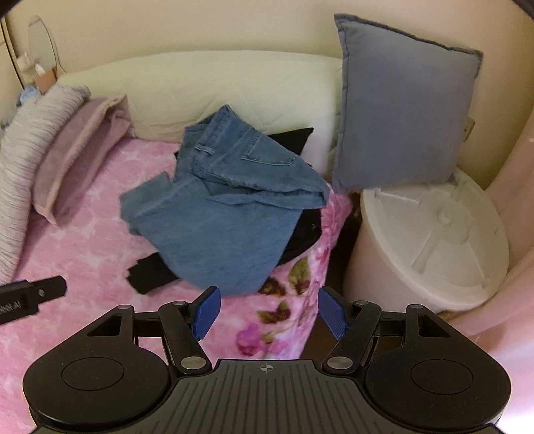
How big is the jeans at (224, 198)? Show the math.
Real size ≈ 35.8 cm
Edge pixels: (169, 268), (272, 138)
Size in pixels = sqrt((272 - 169)^2 + (268 - 138)^2) = 166 px
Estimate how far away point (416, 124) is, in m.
0.447
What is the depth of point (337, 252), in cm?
104.3
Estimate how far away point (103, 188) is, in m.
0.712
